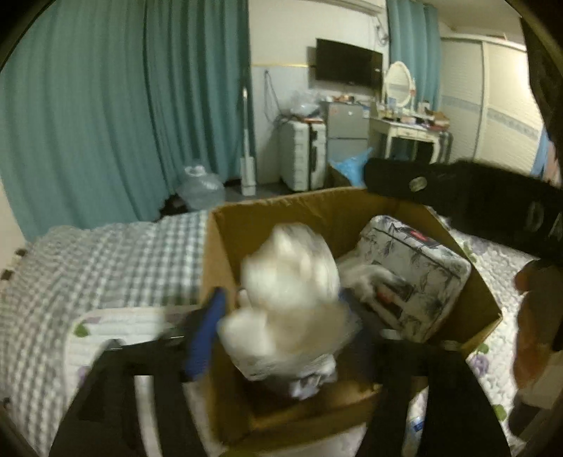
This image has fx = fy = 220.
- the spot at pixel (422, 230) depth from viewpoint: 213 millimetres
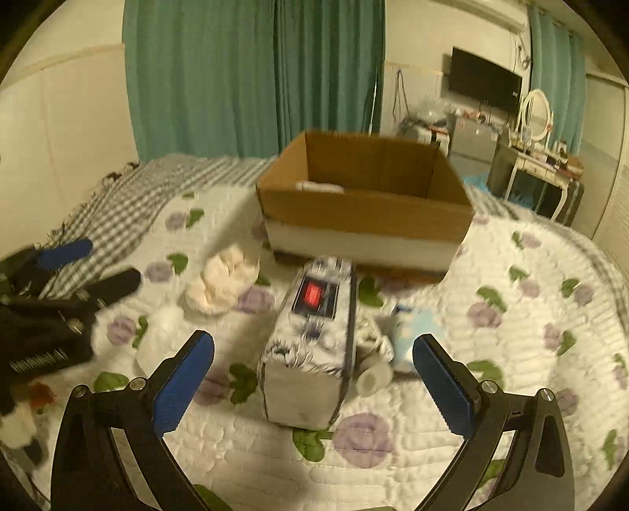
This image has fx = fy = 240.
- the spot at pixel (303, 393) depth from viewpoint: 128 millimetres
